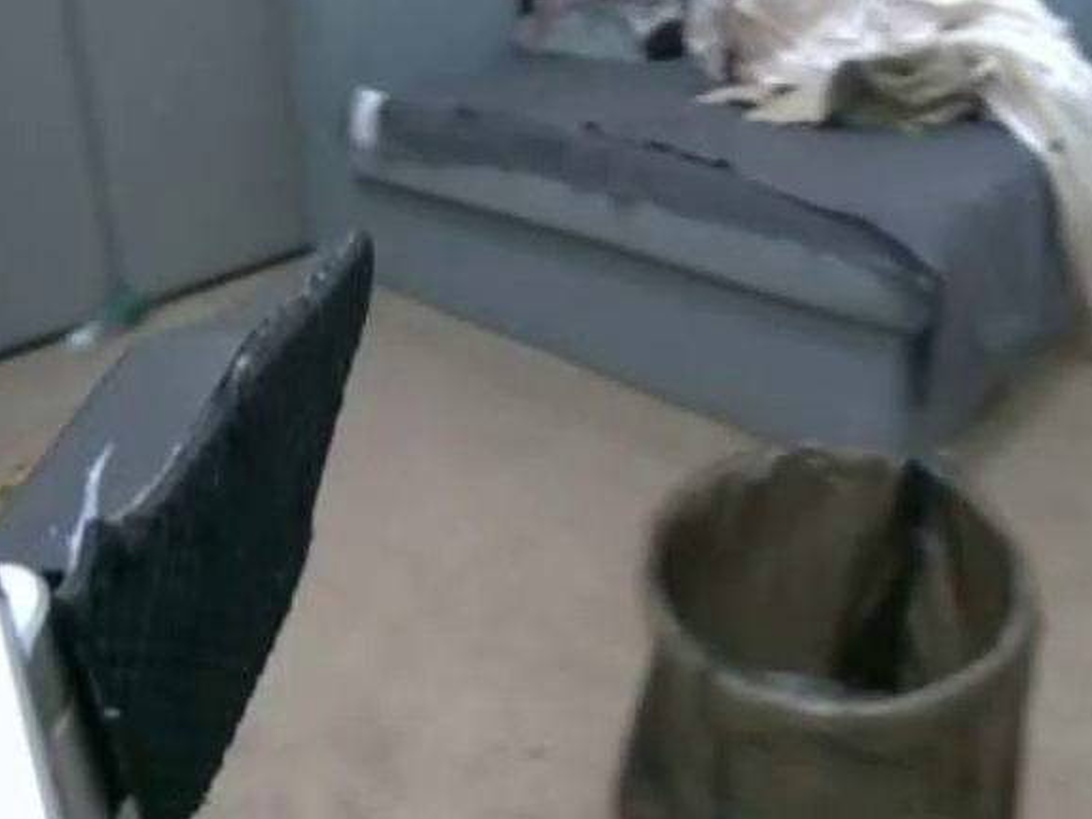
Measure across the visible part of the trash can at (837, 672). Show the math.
Actual span: about 21.3 cm
Edge pixels: (649, 654), (1031, 691)
Span in pixels = sqrt((1031 - 649)^2 + (691 - 654)^2) = 384 px
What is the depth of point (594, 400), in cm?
141.6
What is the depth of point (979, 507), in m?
0.631
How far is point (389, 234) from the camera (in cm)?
181.1
